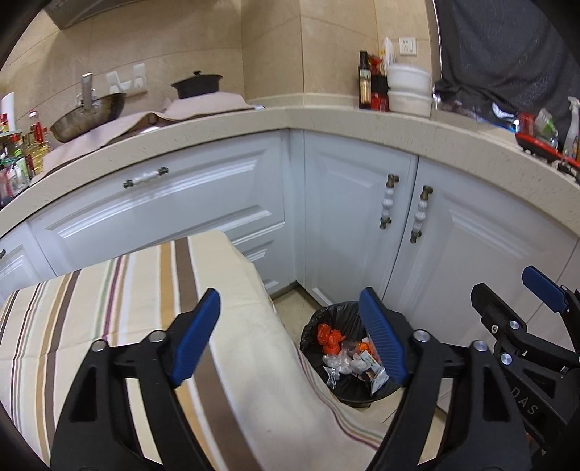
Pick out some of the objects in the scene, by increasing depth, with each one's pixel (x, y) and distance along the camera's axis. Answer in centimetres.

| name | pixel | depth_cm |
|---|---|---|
| black trash bin | [351, 391] | 37.6 |
| clear plastic bag | [358, 366] | 43.8 |
| clear plastic bag | [341, 362] | 45.5 |
| clear plastic bag | [351, 346] | 48.3 |
| orange plastic bag | [332, 346] | 48.8 |
| orange plastic bag | [323, 330] | 50.1 |
| white plastic container | [401, 77] | 56.4 |
| black cooking pot | [200, 84] | 59.4 |
| white plastic container | [415, 104] | 59.4 |
| dark glass bottle | [364, 70] | 61.2 |

